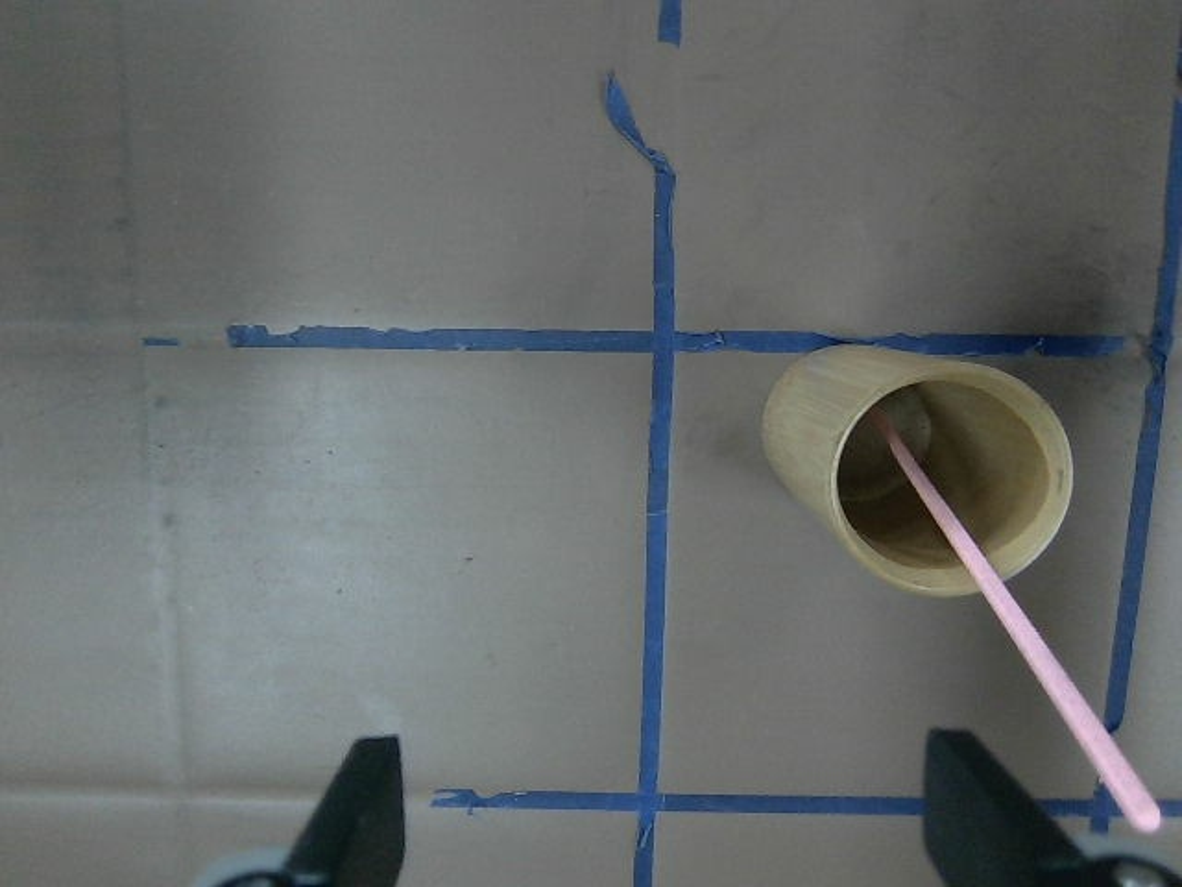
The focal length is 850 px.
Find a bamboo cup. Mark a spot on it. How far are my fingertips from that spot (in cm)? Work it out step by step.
Where the fingertips would meet: at (659, 758), depth ≈ 16.0 cm
Bamboo cup: at (987, 438), depth ≈ 34.4 cm
Forward = object depth − fingertip depth = 34.4 − 16.0 = 18.4 cm
Right of the fingertips ≈ 14.4 cm
Down from the fingertips ≈ -6.0 cm
Straight-line distance = √(forward² + right² + down²) = √(18.4² + 14.4² + (-6.0)²) = 24.1 cm
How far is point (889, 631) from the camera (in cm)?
43.2
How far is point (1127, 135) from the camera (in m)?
0.393
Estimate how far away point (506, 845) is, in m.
0.453
